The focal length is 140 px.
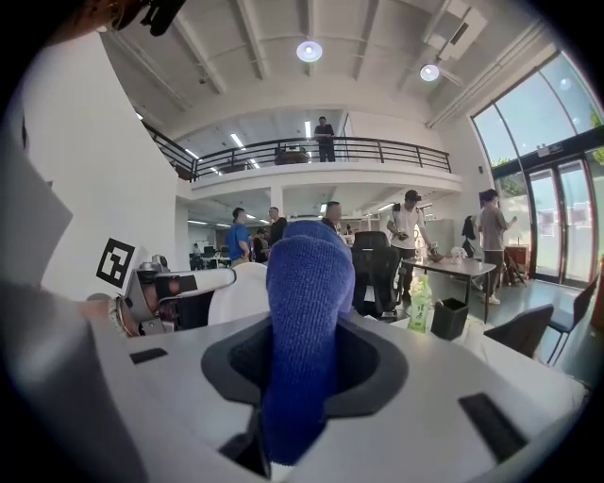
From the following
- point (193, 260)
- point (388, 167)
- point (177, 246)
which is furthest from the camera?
point (193, 260)

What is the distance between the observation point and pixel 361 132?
10.618 ft

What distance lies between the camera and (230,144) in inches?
207.34

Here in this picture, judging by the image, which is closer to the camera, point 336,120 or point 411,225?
point 411,225

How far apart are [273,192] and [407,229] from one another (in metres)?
2.747

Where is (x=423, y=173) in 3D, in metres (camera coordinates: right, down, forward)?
(3.024, -1.756, 2.806)

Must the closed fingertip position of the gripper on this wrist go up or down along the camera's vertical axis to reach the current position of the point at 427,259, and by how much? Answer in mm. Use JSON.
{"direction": "down", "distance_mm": 207}

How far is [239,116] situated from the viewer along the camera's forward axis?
10.687 feet

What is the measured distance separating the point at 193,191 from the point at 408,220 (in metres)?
4.872

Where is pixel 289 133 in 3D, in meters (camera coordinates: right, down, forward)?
(-0.659, -4.595, 5.170)

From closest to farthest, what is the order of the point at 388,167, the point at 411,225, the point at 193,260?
1. the point at 411,225
2. the point at 388,167
3. the point at 193,260

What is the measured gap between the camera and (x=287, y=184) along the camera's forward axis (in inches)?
120.76

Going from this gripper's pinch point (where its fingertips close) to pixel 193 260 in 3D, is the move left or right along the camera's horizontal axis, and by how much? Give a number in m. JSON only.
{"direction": "left", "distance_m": 4.350}

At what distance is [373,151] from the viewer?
313.7 cm

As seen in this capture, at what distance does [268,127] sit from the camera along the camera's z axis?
4758 mm

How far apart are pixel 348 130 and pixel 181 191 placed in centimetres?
500.9

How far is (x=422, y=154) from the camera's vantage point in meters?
3.049

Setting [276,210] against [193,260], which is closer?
[276,210]

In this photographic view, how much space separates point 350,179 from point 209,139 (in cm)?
608.8

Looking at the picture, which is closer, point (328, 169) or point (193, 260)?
point (328, 169)

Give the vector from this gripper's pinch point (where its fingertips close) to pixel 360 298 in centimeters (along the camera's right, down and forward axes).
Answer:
(59.1, 53.9, 126.2)

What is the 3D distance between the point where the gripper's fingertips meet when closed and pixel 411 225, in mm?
2507

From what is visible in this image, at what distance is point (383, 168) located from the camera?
2.878 metres

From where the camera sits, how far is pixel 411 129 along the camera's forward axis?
3.090 metres

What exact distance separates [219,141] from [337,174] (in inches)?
221.91

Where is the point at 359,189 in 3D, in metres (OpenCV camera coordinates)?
(1.439, -1.397, 3.518)

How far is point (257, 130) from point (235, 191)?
12.526 ft
